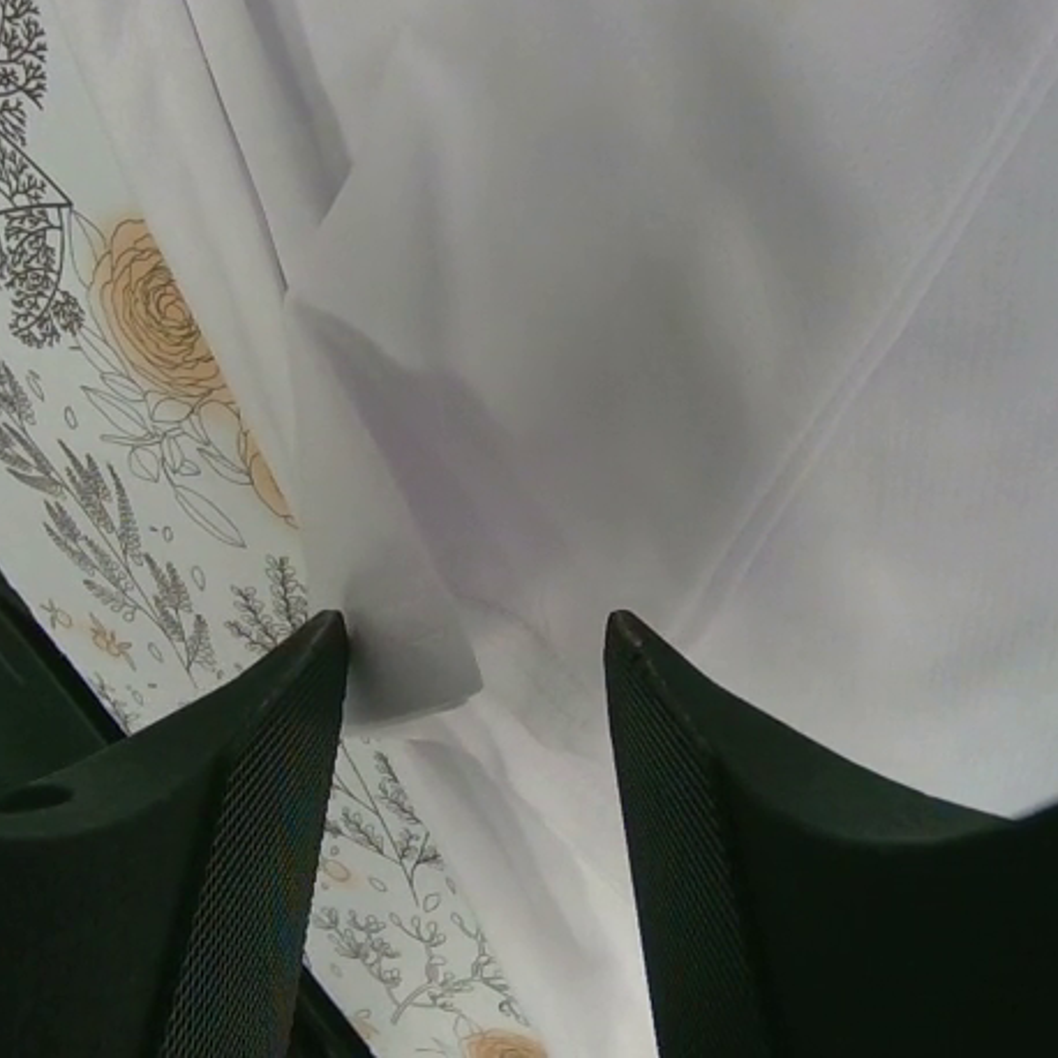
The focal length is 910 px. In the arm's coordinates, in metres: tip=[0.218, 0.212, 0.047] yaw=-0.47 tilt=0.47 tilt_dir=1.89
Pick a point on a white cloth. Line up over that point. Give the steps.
White cloth: pixel (754, 296)
Where the gripper would land: (539, 518)
Gap right in the image ≈ 0.034 m
Gap up in the image ≈ 0.050 m
Image right, in the arm's axes = (cos(yaw), sin(yaw)) = (cos(-0.47), sin(-0.47)) = (0.892, -0.453)
Image up, in the arm's axes = (-sin(yaw), cos(yaw)) = (0.453, 0.892)
Move = gap right × image right + gap up × image up = 0.034 × (0.892, -0.453) + 0.050 × (0.453, 0.892) = (0.053, 0.029) m
Target = tip + move = (0.218, 0.212) + (0.053, 0.029) = (0.271, 0.241) m
Distance to move = √(0.053² + 0.029²) = 0.060 m
Lined up before moving (within 0.02 m)? 0.060 ≥ 0.02, so no
